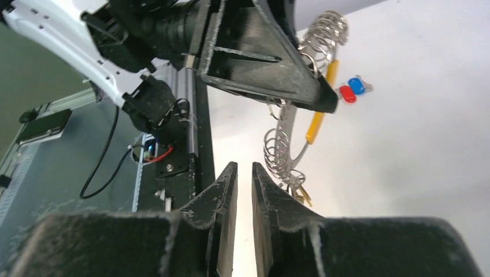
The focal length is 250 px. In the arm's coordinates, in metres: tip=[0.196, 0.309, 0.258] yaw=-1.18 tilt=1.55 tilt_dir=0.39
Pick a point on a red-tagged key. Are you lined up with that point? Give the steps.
Red-tagged key: pixel (346, 92)
Spot straight below the gripper: (301, 256)
Gap right in the image ≈ 0.128 m
Gap up in the image ≈ 0.288 m
Image right, in the arm's axes = (cos(yaw), sin(yaw)) = (cos(-1.18), sin(-1.18)) = (0.381, -0.925)
Image up, in the arm's axes = (-sin(yaw), cos(yaw)) = (0.925, 0.381)
Move = gap right × image right + gap up × image up = 0.128 × (0.381, -0.925) + 0.288 × (0.925, 0.381) = (0.315, -0.009) m
Target = tip + move = (0.196, 0.309) + (0.315, -0.009) = (0.511, 0.300) m
Distance to move = √(0.315² + (-0.009)²) = 0.315 m
Lined up (within 0.02 m)? 0.315 ≥ 0.02, so no
